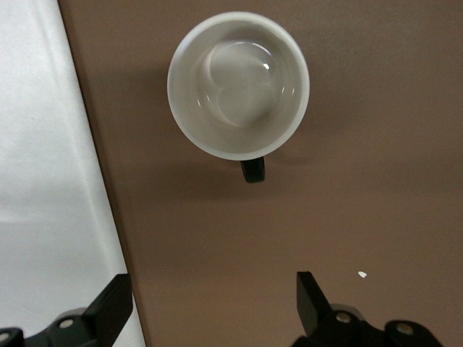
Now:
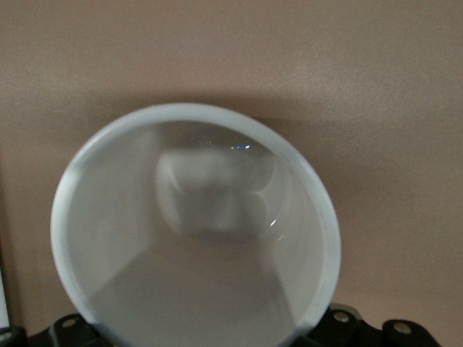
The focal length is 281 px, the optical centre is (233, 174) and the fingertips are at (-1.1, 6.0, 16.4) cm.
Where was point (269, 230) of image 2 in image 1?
[276, 106]
